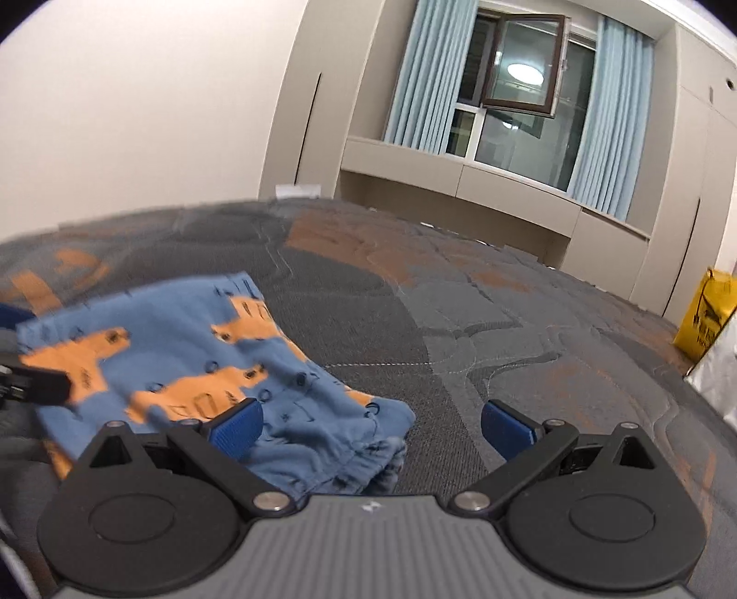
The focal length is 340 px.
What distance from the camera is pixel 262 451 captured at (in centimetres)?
14.8

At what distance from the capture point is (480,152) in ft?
7.328

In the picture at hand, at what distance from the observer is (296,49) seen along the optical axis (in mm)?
1664

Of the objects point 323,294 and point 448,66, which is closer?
point 323,294

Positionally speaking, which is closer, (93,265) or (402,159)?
(93,265)

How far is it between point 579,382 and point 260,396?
366 millimetres

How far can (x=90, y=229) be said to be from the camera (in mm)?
437

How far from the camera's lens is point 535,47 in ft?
5.693

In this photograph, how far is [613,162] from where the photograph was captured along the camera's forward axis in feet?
5.480

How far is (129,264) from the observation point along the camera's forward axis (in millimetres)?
364

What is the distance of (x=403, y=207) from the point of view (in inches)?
86.68

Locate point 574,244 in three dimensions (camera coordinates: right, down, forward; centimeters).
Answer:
(108.2, -39.9, 158.0)

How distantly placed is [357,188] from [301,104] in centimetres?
68.9

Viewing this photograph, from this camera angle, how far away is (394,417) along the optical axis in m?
0.198

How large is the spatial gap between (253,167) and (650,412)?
2255 millimetres

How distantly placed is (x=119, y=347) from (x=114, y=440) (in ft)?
0.432

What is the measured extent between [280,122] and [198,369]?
2.191m

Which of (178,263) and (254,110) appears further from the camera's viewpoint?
(254,110)

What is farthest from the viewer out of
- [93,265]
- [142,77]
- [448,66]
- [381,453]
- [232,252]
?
[448,66]

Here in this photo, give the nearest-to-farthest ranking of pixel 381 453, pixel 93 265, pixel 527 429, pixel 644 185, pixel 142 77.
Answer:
pixel 527 429
pixel 381 453
pixel 93 265
pixel 142 77
pixel 644 185

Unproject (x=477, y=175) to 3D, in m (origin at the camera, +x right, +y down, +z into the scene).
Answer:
(0.553, -0.760, 1.643)

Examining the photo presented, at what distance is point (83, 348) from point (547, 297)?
0.829 meters

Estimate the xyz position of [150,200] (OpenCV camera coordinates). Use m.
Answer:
(-1.118, -0.587, 1.354)
